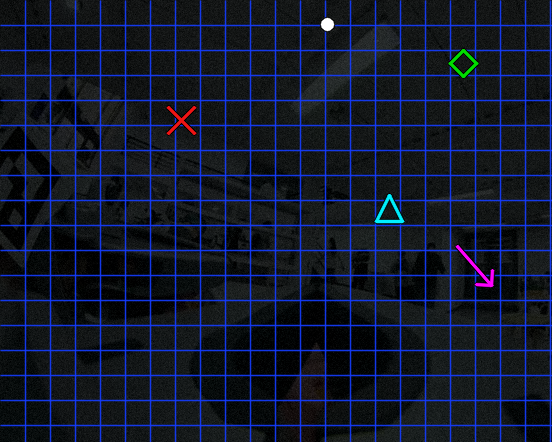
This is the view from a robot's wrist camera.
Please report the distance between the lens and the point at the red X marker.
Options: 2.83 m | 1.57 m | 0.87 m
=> 2.83 m
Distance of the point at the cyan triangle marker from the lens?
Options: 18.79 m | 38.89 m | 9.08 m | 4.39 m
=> 4.39 m
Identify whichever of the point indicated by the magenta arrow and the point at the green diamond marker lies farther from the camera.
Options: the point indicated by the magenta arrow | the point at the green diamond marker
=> the point indicated by the magenta arrow
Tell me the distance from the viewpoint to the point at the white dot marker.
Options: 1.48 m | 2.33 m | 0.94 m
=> 0.94 m
